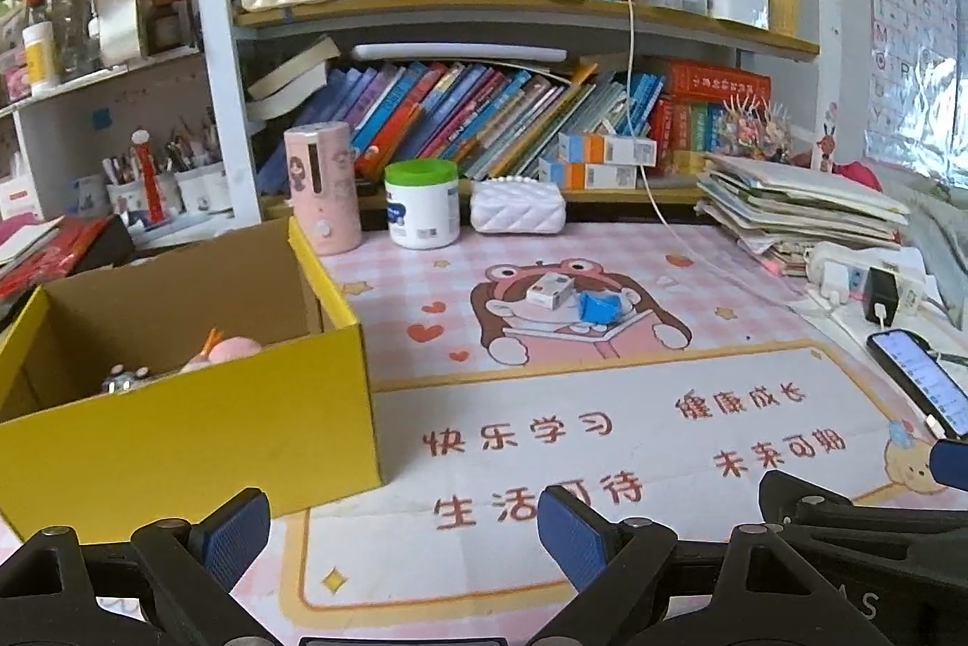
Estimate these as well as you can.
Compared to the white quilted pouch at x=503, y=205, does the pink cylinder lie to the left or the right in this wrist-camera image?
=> left
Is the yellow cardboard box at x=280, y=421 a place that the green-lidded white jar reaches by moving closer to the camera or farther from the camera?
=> closer
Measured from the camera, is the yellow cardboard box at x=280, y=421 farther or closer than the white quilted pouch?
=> closer
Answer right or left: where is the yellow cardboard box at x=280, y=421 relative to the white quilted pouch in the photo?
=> left
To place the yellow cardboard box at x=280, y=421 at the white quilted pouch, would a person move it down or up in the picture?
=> up
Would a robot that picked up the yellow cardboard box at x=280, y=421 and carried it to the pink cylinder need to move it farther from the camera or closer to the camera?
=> farther
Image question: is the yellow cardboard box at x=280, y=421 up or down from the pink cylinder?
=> down
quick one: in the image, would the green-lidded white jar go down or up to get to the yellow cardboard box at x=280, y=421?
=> down
